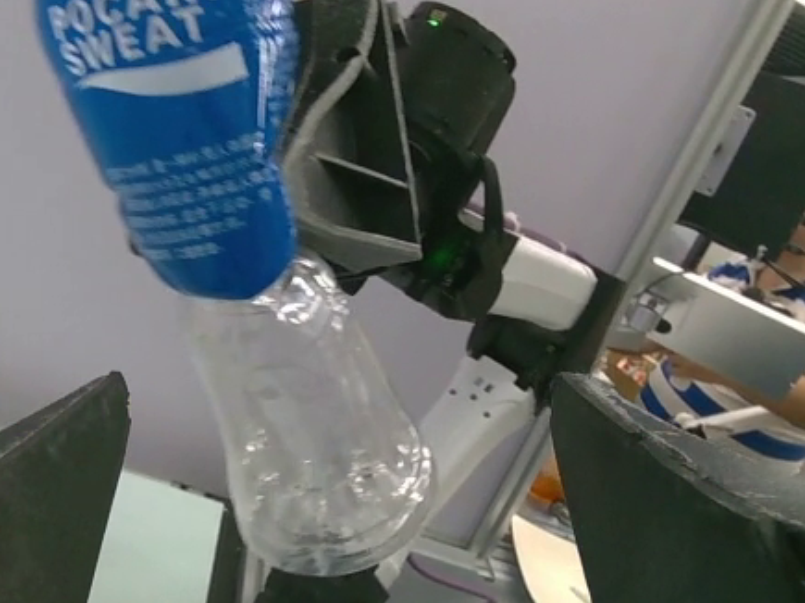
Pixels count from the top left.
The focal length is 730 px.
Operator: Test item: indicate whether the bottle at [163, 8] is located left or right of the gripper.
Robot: left
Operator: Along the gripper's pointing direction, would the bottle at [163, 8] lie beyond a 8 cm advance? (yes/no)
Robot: no
